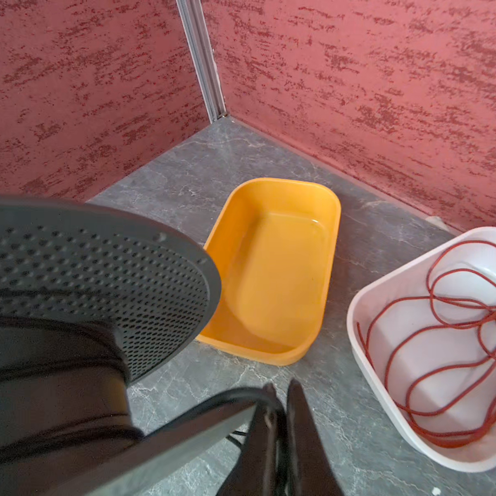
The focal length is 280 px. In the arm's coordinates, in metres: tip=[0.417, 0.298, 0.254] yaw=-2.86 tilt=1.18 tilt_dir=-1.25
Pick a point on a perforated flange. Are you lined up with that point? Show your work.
Perforated flange: pixel (46, 259)
Spot straight below the gripper: (302, 463)
Offset right in the picture ≈ -0.065 m
Offset up in the picture ≈ 0.030 m
Picture right, in the arm's axes = (cos(yaw), sin(yaw)) = (cos(-2.86), sin(-2.86)) = (-0.961, -0.278)
Picture up, in the arm's axes = (-sin(yaw), cos(yaw)) = (0.278, -0.961)
Move = offset right × picture right + offset up × picture up = -0.065 × (-0.961, -0.278) + 0.030 × (0.278, -0.961) = (0.071, -0.011) m
Target = tip + move = (0.417, 0.298) + (0.071, -0.011) = (0.488, 0.287) m
Length of the move = √(0.071² + (-0.011)²) = 0.072 m
Lined up (within 0.02 m)? 0.072 ≥ 0.02, so no
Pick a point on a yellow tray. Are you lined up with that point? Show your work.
Yellow tray: pixel (270, 245)
Spot straight below the gripper: (302, 463)
Offset right in the picture ≈ -0.031 m
Offset up in the picture ≈ 0.255 m
Picture right, in the arm's axes = (cos(yaw), sin(yaw)) = (cos(-2.86), sin(-2.86)) = (-0.961, -0.278)
Picture up, in the arm's axes = (-sin(yaw), cos(yaw)) = (0.278, -0.961)
Move = offset right × picture right + offset up × picture up = -0.031 × (-0.961, -0.278) + 0.255 × (0.278, -0.961) = (0.101, -0.236) m
Target = tip + move = (0.417, 0.298) + (0.101, -0.236) = (0.518, 0.062) m
Length of the move = √(0.101² + (-0.236)²) = 0.257 m
Lined up (within 0.02 m)? 0.257 ≥ 0.02, so no
